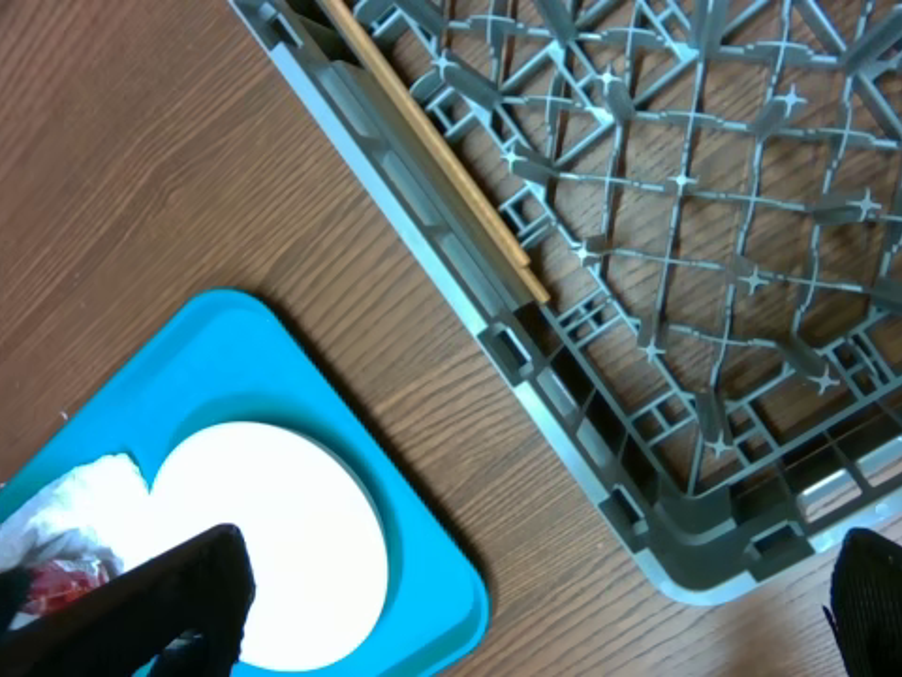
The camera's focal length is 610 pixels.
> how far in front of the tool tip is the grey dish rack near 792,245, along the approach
25.5 centimetres
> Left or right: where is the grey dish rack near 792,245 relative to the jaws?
right
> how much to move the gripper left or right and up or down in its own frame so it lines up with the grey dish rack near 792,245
right by 13.7 centimetres; down by 2.2 centimetres
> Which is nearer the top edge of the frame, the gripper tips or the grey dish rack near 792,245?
the grey dish rack near 792,245
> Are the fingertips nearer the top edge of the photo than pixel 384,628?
yes
